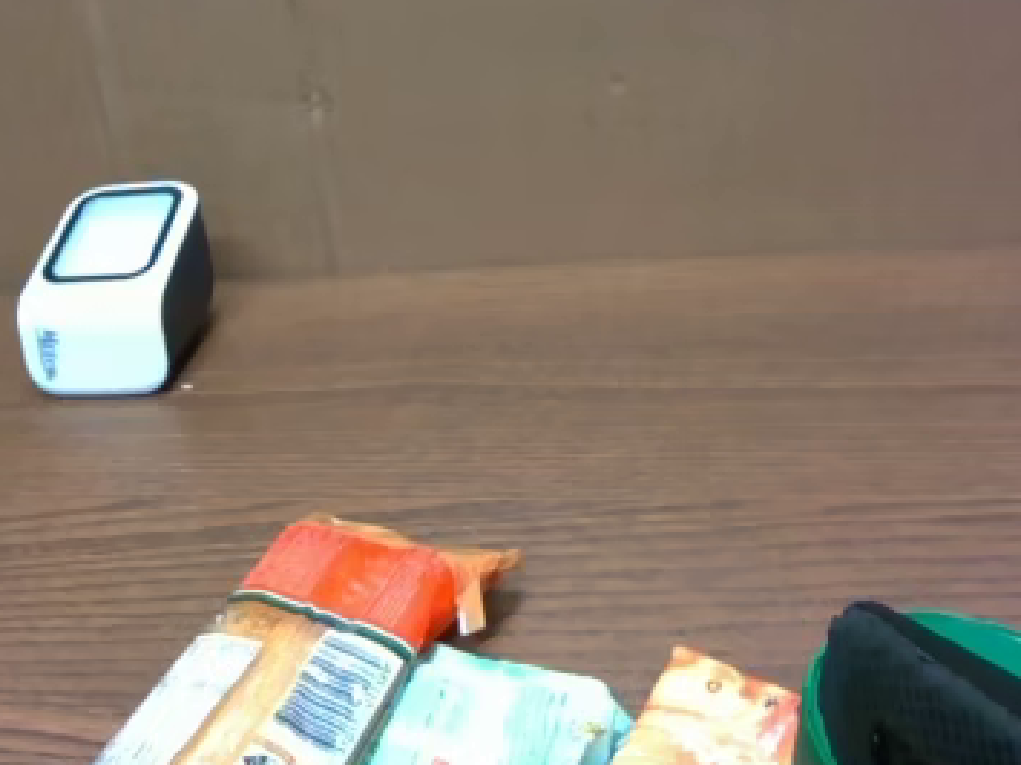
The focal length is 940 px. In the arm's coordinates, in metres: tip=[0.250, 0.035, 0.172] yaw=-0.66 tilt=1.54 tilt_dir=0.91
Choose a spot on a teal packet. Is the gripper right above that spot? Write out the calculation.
Teal packet: at (507, 729)
Where the gripper would land: below the picture
Offset right in the picture: about 0.017 m
Offset up in the picture: about 0.121 m
Picture right, in the arm's axes = (cos(yaw), sin(yaw)) = (cos(-0.66), sin(-0.66)) = (0.790, -0.613)
Picture up, in the arm's axes = (-sin(yaw), cos(yaw)) = (0.613, 0.790)
Move = offset right * picture right + offset up * picture up = 0.017 * (0.790, -0.613) + 0.121 * (0.613, 0.790) = (0.088, 0.085) m
New position = tip + move = (0.250, 0.035) + (0.088, 0.085) = (0.338, 0.120) m
Distance to move = sqrt(0.088^2 + 0.085^2) = 0.122 m
Lined up (within 0.02 m)? 0.122 >= 0.02, so no
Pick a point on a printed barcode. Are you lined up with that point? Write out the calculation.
Printed barcode: at (346, 677)
Where the gripper would land: below the picture
Offset right in the picture: about -0.030 m
Offset up in the picture: about 0.137 m
Picture right, in the arm's axes = (cos(yaw), sin(yaw)) = (cos(-0.66), sin(-0.66)) = (0.790, -0.613)
Picture up, in the arm's axes = (-sin(yaw), cos(yaw)) = (0.613, 0.790)
Move = offset right * picture right + offset up * picture up = -0.030 * (0.790, -0.613) + 0.137 * (0.613, 0.790) = (0.060, 0.127) m
New position = tip + move = (0.250, 0.035) + (0.060, 0.127) = (0.310, 0.162) m
Distance to move = sqrt(0.060^2 + 0.127^2) = 0.140 m
Lined up (within 0.02 m)? 0.140 >= 0.02, so no
